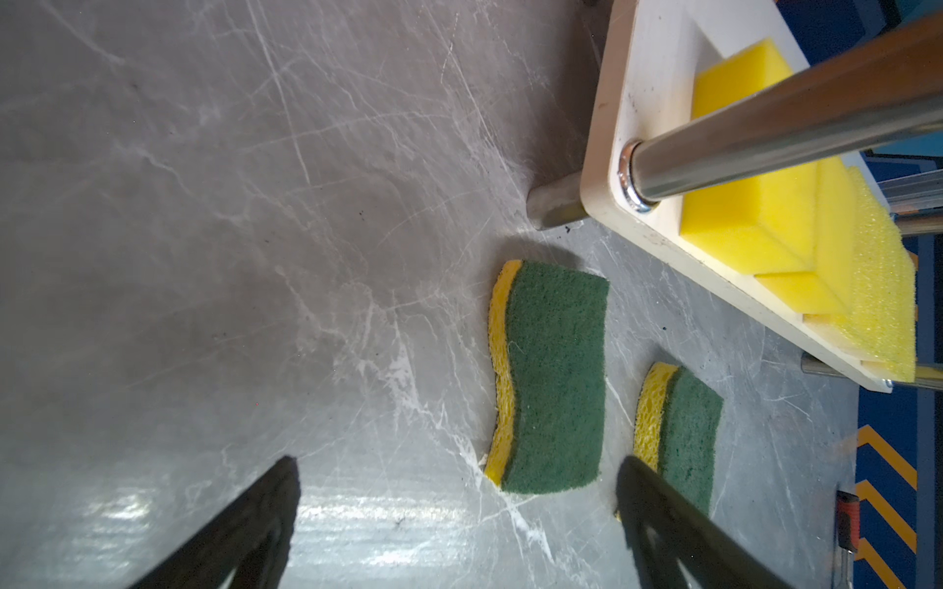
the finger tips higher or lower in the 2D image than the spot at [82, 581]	higher
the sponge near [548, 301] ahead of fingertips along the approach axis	9.3 centimetres
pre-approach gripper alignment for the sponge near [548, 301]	right 4.9 centimetres, then up 0.3 centimetres
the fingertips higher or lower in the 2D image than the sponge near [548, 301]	lower
